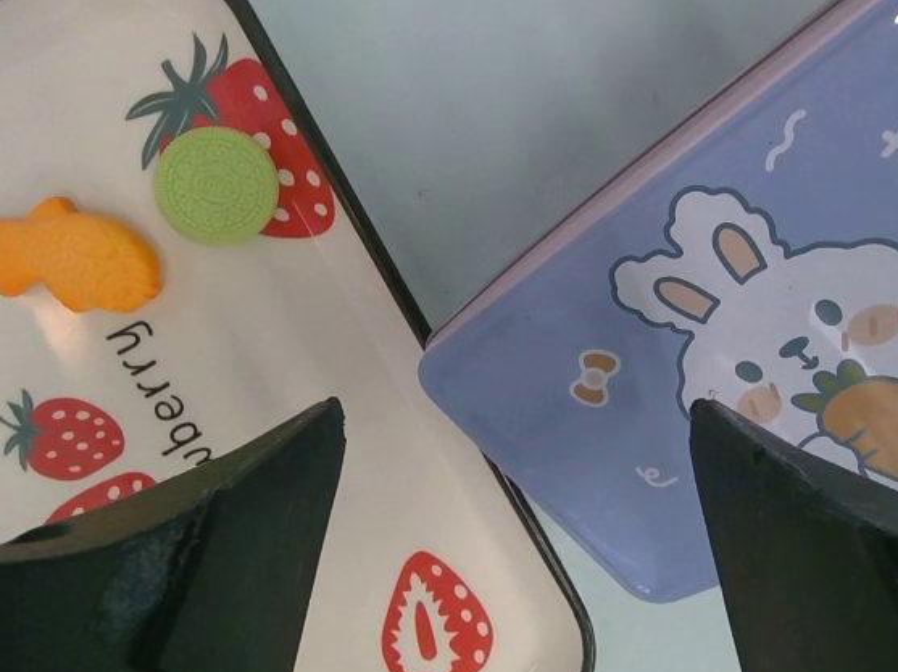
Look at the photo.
If the arm swaps the places of the green disc at (x=216, y=184) and the white rabbit at (x=835, y=345), which way does the white rabbit at (x=835, y=345) travel in the image, right or left? Answer: left
If you trim the photo inward from its right edge, which gets cut off first, the white rabbit at (x=835, y=345) or the green disc at (x=216, y=184)? Answer: the white rabbit
Suppose the gripper picks items starting from the bottom of the frame and working up. Which of the green disc at (x=216, y=184) or the white rabbit at (x=835, y=345) does it pick first? Answer: the white rabbit
To put the orange fish biscuit at (x=87, y=257) at the image centre by turning the camera, should the camera turn right or left? Answer: left
Would the green disc at (x=216, y=184) need a longer hook than the white rabbit at (x=835, y=345) to pull it in to the camera? Answer: yes
